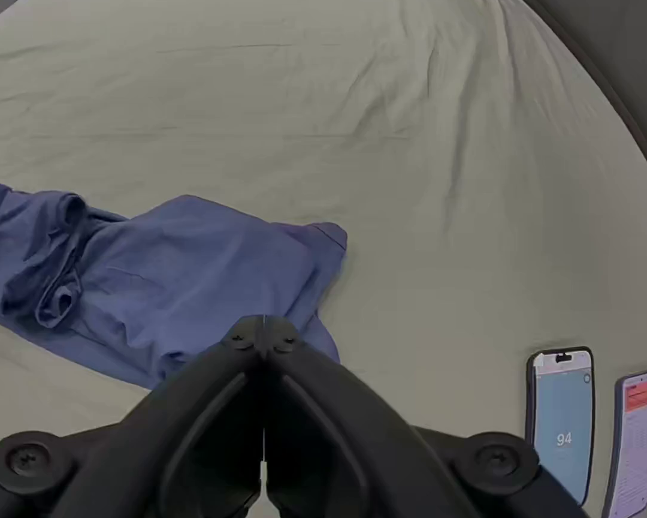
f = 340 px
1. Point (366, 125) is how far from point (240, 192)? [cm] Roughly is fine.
Between point (240, 192) and point (366, 125), the distance is 18 cm.
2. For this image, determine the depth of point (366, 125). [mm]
Along the camera's viewing axis, point (366, 125) is 398 mm out.
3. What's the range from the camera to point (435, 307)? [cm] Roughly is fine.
Point (435, 307) has a depth from the camera of 30 cm.
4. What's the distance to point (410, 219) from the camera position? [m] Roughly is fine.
In this image, the depth of point (410, 219) is roughly 0.34 m.
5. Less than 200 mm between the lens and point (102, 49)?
No
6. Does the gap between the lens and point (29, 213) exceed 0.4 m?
No
